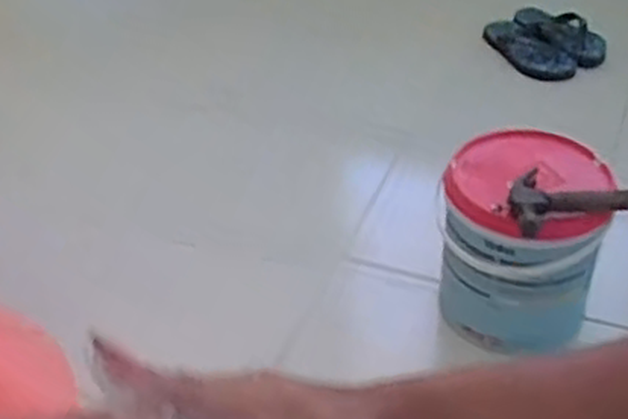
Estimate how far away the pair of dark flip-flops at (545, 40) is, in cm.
150.7
